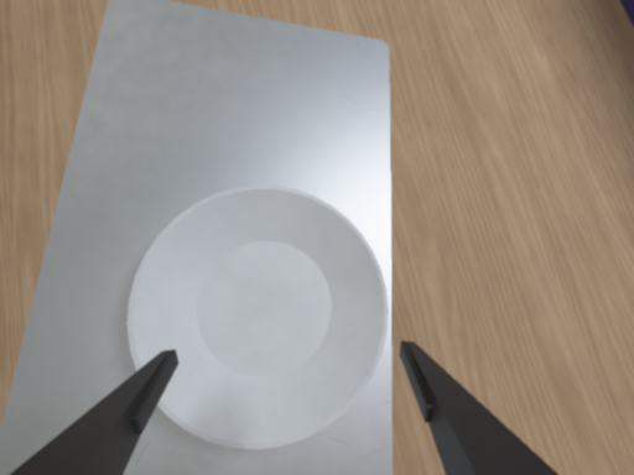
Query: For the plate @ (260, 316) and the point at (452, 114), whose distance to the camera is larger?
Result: point at (452, 114)
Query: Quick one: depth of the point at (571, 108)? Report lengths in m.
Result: 0.336
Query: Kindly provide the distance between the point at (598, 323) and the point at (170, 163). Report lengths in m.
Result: 0.390
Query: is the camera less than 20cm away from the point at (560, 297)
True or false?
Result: false
